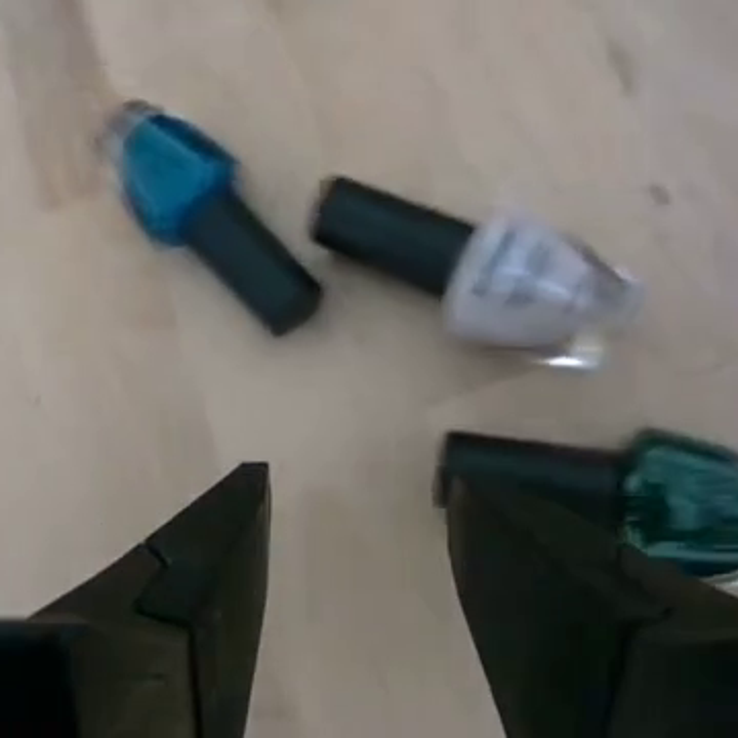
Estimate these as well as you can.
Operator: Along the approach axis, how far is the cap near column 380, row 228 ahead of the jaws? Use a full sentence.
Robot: Counting only the direction the gripper points, the cap near column 380, row 228 is ahead of the jaw tips by 37 millimeters.
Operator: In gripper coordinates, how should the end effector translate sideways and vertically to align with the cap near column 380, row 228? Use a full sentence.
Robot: The gripper should go 8 millimeters to the right and 37 millimeters up.
